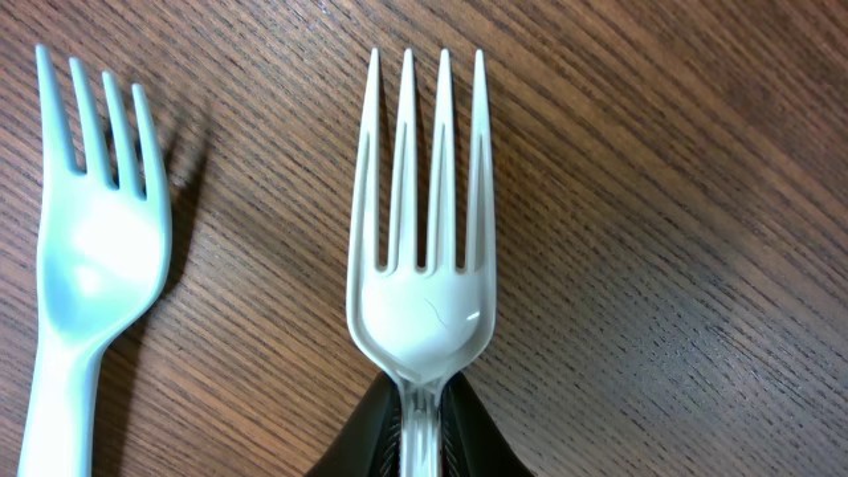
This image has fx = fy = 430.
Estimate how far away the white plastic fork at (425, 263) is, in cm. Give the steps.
Physical size ≈ 3.0 cm
Endpoints: (349, 262), (495, 264)
Size in pixels = √((495 - 349)² + (264 - 262)²) = 146 px
Distance = focal length · physical size / size in pixels = 430 · 3.0 / 146 = 8.8 cm
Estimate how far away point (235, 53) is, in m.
0.078
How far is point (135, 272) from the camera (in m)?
0.086
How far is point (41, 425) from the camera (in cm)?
9.5
